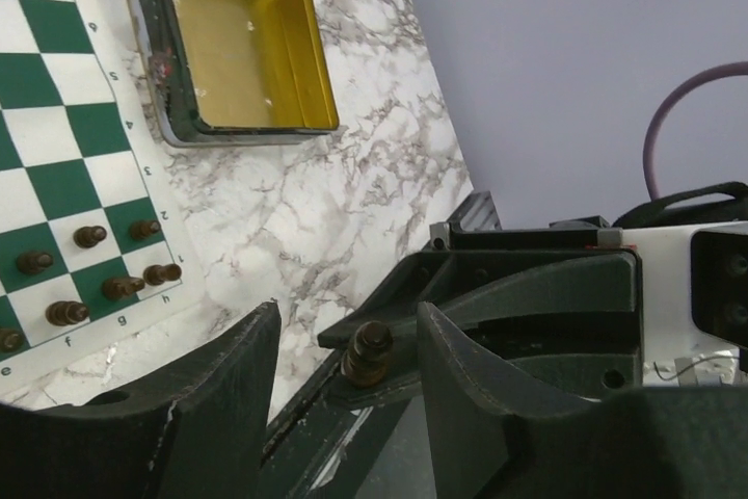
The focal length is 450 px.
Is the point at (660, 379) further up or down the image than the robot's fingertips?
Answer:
Down.
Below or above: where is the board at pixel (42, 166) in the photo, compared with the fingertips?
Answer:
Above.
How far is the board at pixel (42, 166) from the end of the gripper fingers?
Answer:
272 millimeters.
